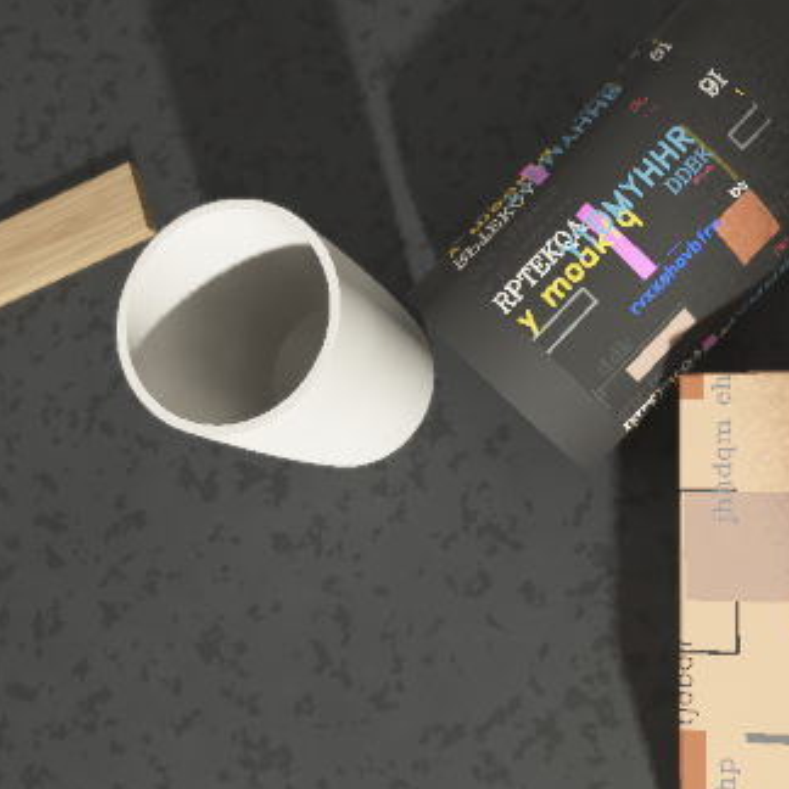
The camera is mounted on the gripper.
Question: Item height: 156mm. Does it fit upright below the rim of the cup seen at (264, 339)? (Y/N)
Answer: N

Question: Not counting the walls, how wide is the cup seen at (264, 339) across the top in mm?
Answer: 55mm

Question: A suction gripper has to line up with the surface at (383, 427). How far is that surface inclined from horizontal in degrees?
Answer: 87°

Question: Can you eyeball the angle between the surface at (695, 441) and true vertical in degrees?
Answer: 89°

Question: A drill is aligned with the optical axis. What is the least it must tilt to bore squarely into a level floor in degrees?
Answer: 22°

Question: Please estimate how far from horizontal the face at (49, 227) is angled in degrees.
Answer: 0°

